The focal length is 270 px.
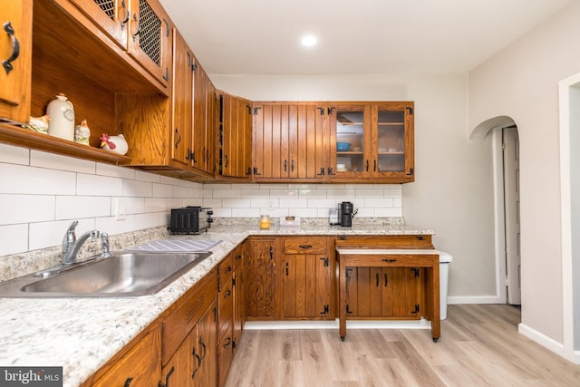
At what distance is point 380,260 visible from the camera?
2.30 meters

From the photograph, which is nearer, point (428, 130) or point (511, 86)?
point (511, 86)

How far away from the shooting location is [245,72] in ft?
10.1

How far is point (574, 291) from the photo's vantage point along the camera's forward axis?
1.94 m

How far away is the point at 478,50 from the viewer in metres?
2.65

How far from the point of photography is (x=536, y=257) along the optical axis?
7.32 ft

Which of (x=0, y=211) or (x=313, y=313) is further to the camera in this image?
(x=313, y=313)

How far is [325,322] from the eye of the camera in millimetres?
2535

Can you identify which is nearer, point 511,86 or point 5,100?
point 5,100

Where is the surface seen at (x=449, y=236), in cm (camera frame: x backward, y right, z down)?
(-310, 186, 50)

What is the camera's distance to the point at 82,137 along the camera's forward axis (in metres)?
1.19

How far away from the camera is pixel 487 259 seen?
3.09 m

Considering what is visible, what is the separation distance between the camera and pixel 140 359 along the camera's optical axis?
0.70 metres

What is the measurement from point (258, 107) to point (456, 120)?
2315 millimetres

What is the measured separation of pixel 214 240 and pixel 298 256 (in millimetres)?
889

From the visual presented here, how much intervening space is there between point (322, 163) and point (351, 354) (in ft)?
5.72

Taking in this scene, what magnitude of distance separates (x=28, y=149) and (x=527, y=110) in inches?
135

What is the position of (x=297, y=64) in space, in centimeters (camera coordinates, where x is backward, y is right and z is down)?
(-288, 8, -140)

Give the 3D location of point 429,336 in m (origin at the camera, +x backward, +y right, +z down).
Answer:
(-2.35, 1.23, 1.26)

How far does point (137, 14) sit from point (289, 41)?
1.52m

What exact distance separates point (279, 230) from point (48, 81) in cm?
193

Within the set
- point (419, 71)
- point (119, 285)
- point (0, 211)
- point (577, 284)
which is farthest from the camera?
point (419, 71)

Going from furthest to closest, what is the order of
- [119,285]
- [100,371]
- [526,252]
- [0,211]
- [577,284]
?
[526,252], [577,284], [119,285], [0,211], [100,371]
